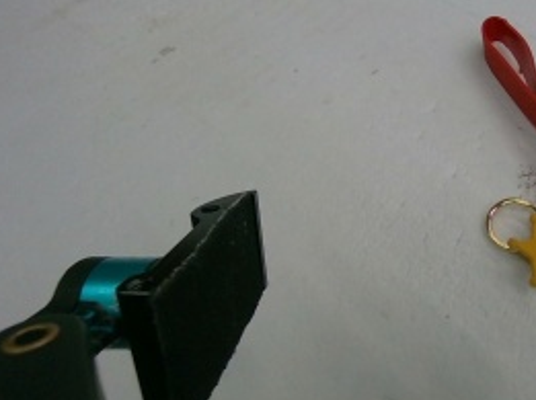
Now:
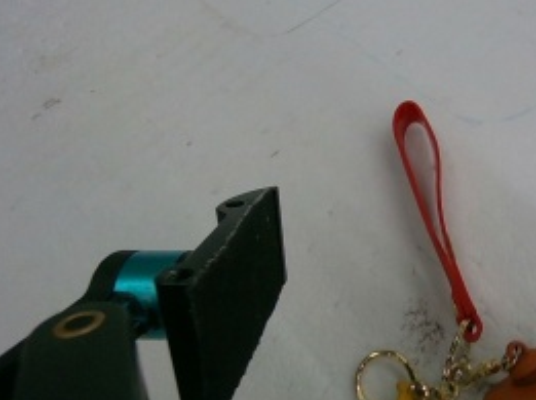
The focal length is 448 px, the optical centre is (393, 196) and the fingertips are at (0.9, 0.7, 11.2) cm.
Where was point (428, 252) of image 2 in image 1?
[528, 131]
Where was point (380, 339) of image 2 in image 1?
[502, 195]
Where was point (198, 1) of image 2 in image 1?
out of view
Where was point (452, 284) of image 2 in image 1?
out of view
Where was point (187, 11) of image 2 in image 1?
out of view
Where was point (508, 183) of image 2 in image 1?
out of view
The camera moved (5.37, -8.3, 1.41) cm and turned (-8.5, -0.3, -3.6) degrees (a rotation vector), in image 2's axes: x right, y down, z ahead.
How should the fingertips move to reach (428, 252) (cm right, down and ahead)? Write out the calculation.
Same point in image 1: (528, 131)
Lens distortion: small
Without the rotation = (528, 131) rotated by (8.5, 0.3, 3.6) degrees = (541, 70)
Parallax in y = 70 − 252 = -182 px
Pixels from centre = 70 − 196 = -126 px
Depth = (focal length × move down − pixels from centre × move ahead) / parallax = (448 × (-8.3) − (-126) × 1.41) / (-182) = (-3718.4 − (-177.66)) / (-182) = -3540.74 / (-182) = 19.5 cm
Right of the camera = (x − centre x) × depth / focal length = (428 − 393) × 19.5 / 448 = 1.5 cm
Down from the camera = (y − centre y) × depth / focal length = (252 − 196) × 19.5 / 448 = 2.4 cm
From the fingertips = (right, down, depth) − fingertips = (1.5, 2.4, 19.5) − (0.9, 0.7, 11.2) = (0.6, 1.7, 8.3) cm
If I closed now, would that point be between the fingertips? no
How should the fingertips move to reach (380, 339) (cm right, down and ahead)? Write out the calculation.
Same point in image 1: (502, 195)
Lens distortion: small
Without the rotation = (502, 195) rotated by (8.5, 0.3, 3.6) degrees = (508, 135)
Parallax in y = 135 − 339 = -204 px
Pixels from centre = 135 − 196 = -61 px
Depth = (focal length × move down − pixels from centre × move ahead) / parallax = (448 × (-8.3) − (-61) × 1.41) / (-204) = (-3718.4 − (-86.01)) / (-204) = -3632.39 / (-204) = 17.8 cm
Right of the camera = (x − centre x) × depth / focal length = (380 − 393) × 17.8 / 448 = -0.5 cm
Down from the camera = (y − centre y) × depth / focal length = (339 − 196) × 17.8 / 448 = 5.7 cm
From the fingertips = (right, down, depth) − fingertips = (-0.5, 5.7, 17.8) − (0.9, 0.7, 11.2) = (-1.4, 5.0, 6.6) cm
If I closed now, would that point be between the fingertips? no
